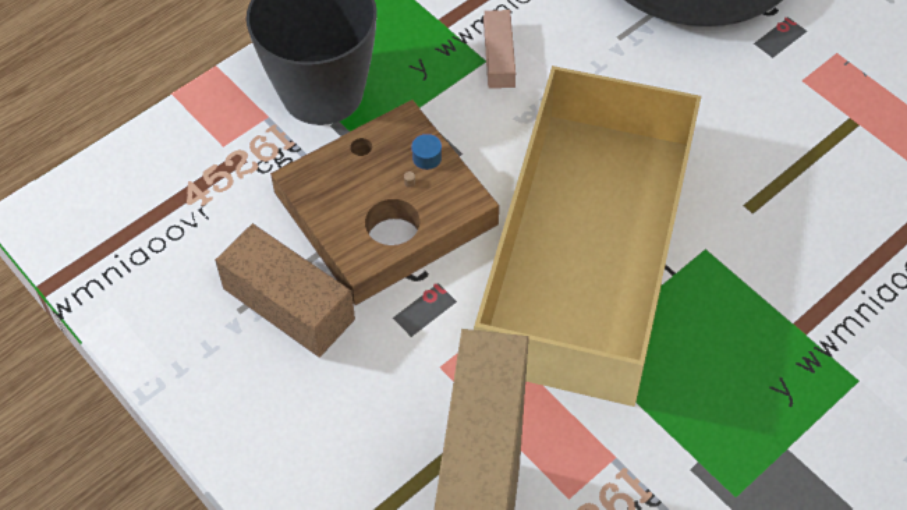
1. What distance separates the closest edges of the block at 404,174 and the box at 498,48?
approx. 5.1cm
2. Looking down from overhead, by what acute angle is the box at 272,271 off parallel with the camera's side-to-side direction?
approx. 38°
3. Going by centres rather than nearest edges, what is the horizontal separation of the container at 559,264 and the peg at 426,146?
approx. 10.6cm
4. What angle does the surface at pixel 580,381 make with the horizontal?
approx. 90°
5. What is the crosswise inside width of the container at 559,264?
approx. 8.4cm
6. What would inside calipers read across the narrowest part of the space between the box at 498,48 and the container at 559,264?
approx. 2.9cm
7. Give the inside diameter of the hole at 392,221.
approx. 3.1cm
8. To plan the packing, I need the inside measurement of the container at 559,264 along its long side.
approx. 17.4cm
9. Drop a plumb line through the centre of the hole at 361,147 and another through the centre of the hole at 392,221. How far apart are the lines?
approx. 5.6cm
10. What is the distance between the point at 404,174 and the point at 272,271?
approx. 9.6cm
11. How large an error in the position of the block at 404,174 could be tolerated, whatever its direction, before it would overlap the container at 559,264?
approx. 1.0cm
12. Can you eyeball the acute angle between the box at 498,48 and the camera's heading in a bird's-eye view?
approx. 1°
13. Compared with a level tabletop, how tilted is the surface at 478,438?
approx. 0°
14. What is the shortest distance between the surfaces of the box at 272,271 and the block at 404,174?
approx. 0.7cm
